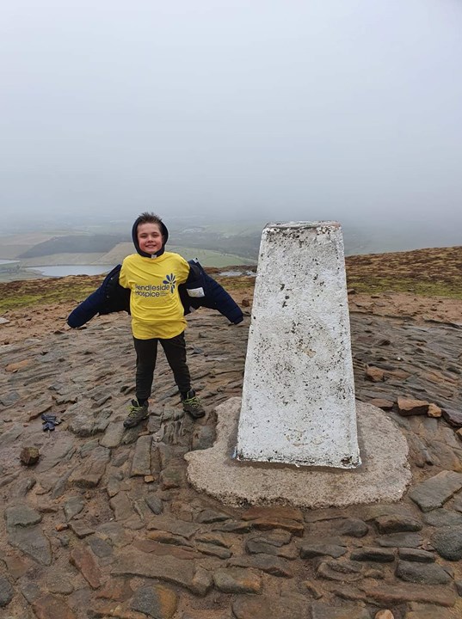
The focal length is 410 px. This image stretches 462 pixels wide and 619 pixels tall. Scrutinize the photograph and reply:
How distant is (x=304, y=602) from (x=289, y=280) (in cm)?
244

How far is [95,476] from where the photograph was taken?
13.5 feet

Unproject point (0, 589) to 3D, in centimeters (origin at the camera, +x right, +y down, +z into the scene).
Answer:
(-167, 203, 296)

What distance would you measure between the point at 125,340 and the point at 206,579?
6.34 m

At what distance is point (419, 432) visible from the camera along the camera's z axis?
14.6ft

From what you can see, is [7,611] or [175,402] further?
[175,402]

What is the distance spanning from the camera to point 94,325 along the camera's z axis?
10219mm

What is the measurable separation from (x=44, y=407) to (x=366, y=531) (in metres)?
4.59

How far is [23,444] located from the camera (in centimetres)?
491

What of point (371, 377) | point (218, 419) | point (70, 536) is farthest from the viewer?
point (371, 377)

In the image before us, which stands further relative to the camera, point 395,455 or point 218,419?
point 218,419

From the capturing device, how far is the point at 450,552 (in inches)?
115

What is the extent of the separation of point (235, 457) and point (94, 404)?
8.79 ft

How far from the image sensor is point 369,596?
268 cm

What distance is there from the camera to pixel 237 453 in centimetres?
395

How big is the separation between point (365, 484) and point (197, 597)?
1666 millimetres

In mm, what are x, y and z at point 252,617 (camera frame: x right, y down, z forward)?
(138, 1981, 2617)

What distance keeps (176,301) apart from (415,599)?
328 centimetres

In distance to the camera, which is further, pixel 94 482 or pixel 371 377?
pixel 371 377

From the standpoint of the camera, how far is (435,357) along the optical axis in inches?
276

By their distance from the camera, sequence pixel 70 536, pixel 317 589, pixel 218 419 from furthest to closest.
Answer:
1. pixel 218 419
2. pixel 70 536
3. pixel 317 589

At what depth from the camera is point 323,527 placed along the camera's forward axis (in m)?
3.25

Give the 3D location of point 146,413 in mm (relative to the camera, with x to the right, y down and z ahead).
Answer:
(-1053, 1306, 5090)
